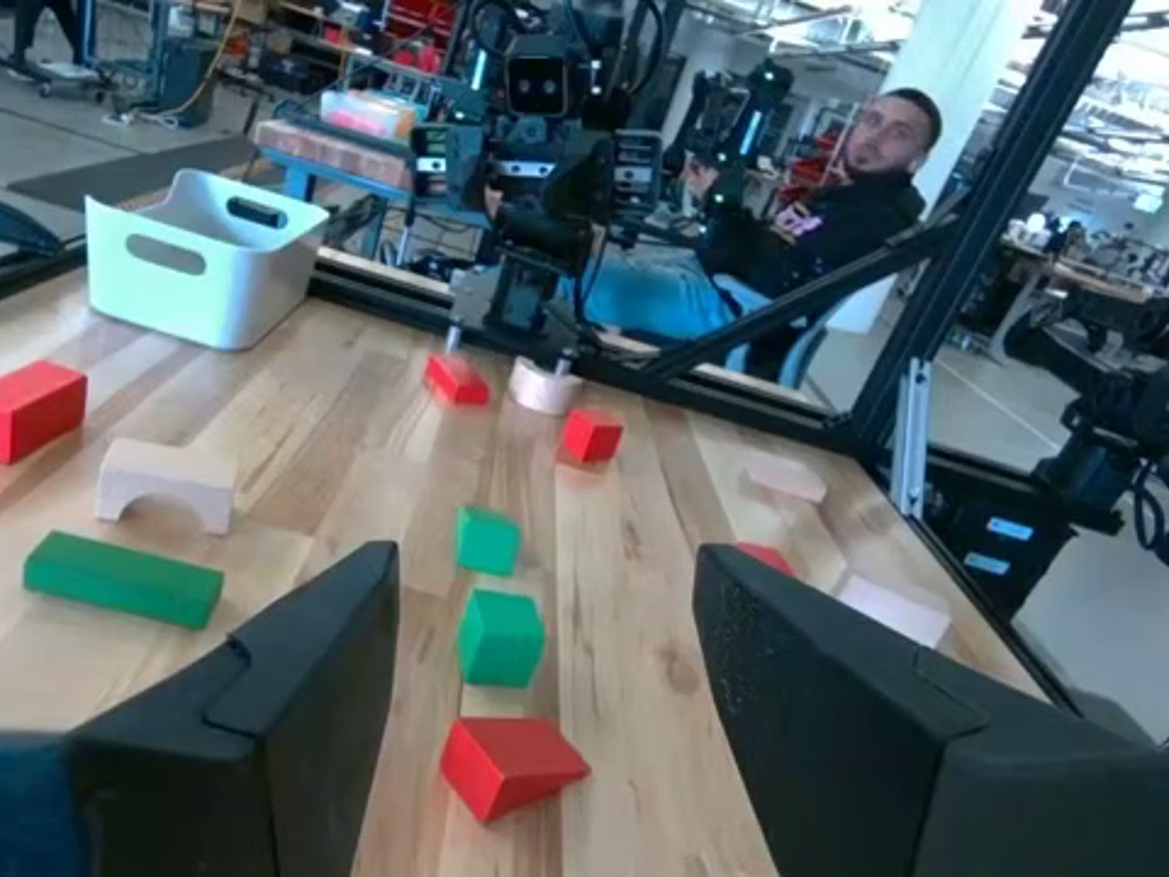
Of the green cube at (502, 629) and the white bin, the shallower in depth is the green cube.
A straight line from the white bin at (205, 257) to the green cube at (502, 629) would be thirty-six centimetres long.
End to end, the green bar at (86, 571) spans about eight centimetres.
